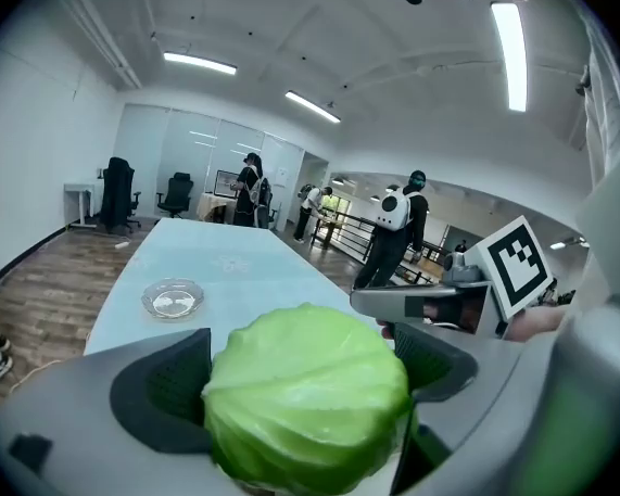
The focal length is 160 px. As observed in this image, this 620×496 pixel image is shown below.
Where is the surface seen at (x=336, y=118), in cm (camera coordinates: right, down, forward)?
(54.4, -258.1, 278.6)

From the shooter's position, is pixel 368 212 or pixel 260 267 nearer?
pixel 260 267

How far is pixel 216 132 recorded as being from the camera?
2766 millimetres

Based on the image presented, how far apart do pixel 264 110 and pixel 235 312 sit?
440.8cm

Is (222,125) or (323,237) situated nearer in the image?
(222,125)

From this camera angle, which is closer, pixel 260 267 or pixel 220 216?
pixel 260 267

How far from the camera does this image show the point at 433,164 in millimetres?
2574

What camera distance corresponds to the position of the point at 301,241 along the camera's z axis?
413.9 cm

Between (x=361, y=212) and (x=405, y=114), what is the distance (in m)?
2.752

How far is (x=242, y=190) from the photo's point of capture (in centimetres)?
212.3

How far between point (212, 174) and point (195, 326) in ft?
12.347

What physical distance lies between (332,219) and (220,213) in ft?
8.640

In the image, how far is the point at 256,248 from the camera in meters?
0.857

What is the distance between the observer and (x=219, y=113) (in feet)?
8.595

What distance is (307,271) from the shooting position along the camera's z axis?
2.481 ft

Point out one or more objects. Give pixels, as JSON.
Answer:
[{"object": "green cabbage", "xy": [306, 399]}]

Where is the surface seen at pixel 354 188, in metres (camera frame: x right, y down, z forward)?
(1.354, -1.809, 4.753)

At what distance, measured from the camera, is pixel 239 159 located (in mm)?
3269
